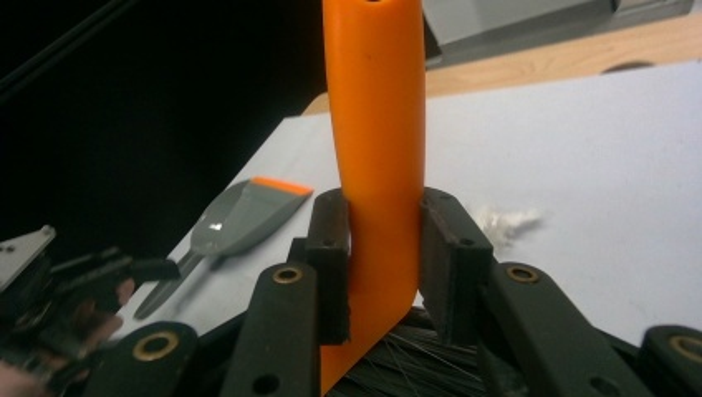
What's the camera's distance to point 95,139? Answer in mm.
It's 796 millimeters away.
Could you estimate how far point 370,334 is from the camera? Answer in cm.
Roughly 9.8 centimeters.
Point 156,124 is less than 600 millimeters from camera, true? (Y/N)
N
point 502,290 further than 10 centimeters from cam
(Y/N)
N
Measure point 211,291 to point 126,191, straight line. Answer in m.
Close to 0.538 meters.
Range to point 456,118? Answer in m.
0.391 meters, roughly.
